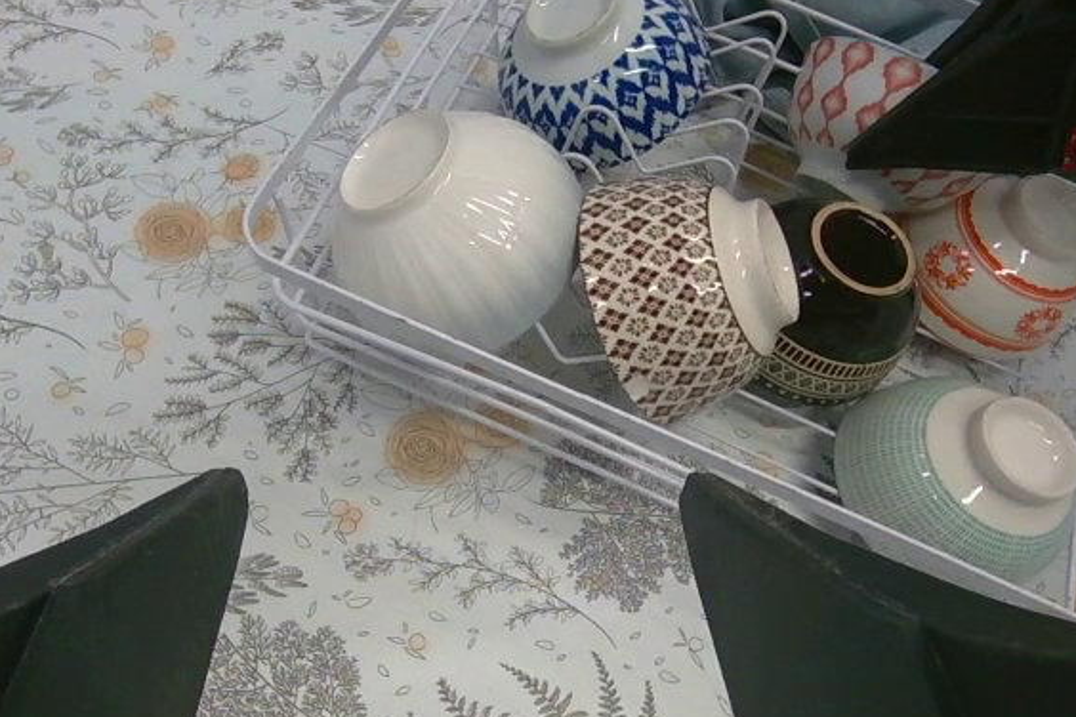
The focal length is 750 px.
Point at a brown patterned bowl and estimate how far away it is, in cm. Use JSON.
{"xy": [685, 264], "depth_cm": 29.1}
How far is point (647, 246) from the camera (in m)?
0.300
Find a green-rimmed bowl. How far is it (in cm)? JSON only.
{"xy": [966, 468], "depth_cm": 32.6}
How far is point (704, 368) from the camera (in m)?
0.295
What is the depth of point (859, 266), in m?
0.351
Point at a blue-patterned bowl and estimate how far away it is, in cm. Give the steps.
Location: (605, 39)
Edges: (523, 17), (691, 112)
Size in the image = sqrt((691 - 523)^2 + (112 - 17)^2) = 193 px
True size: about 9.7 cm
Distance from the camera = focal length * true size / size in the image = 750 * 9.7 / 193 = 37.7 cm
